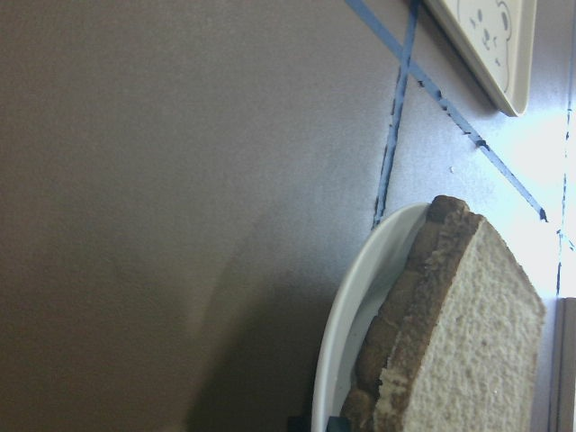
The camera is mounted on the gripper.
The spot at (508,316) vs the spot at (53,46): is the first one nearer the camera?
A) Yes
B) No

B) No

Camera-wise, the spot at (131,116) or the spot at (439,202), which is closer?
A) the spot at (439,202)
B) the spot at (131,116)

B) the spot at (131,116)

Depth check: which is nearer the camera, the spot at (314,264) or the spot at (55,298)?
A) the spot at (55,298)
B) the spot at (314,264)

A) the spot at (55,298)

